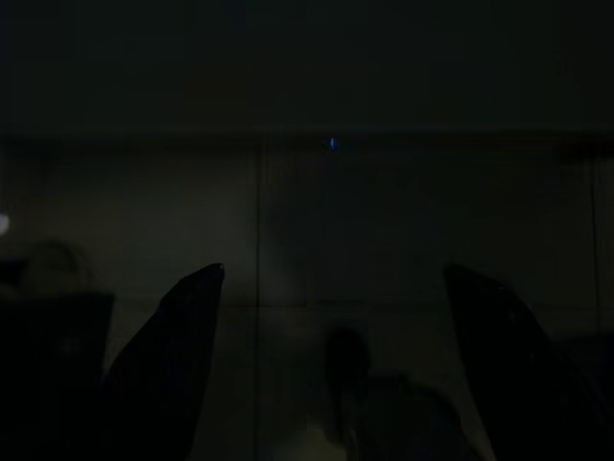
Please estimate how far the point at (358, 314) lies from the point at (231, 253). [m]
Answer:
It comes to 0.227 m.
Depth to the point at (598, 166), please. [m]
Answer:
0.634 m from the camera.
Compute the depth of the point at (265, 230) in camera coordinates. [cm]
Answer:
It's roughly 62.9 cm from the lens.
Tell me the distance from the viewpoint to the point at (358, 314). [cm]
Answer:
The point at (358, 314) sits about 61.1 cm away.
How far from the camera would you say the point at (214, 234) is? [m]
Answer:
Somewhere near 0.637 m.
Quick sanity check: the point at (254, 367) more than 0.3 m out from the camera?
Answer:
yes
